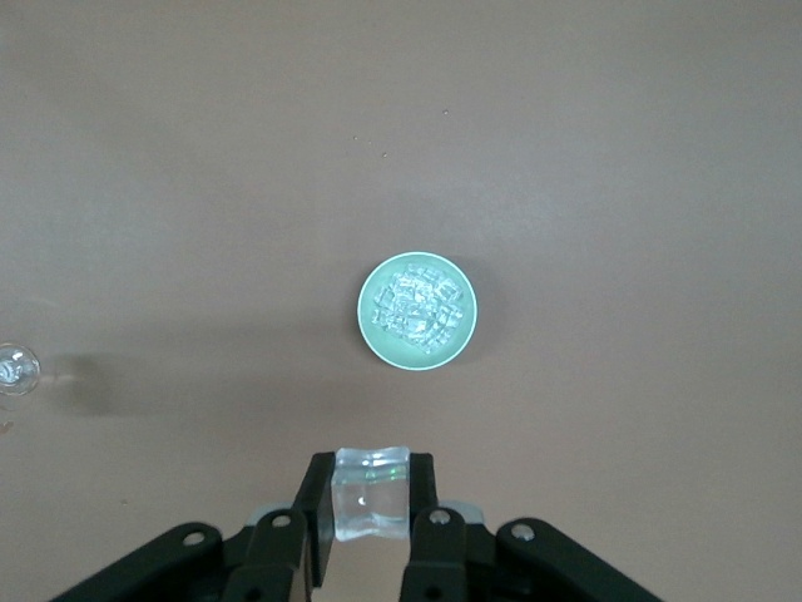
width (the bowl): 137 millimetres
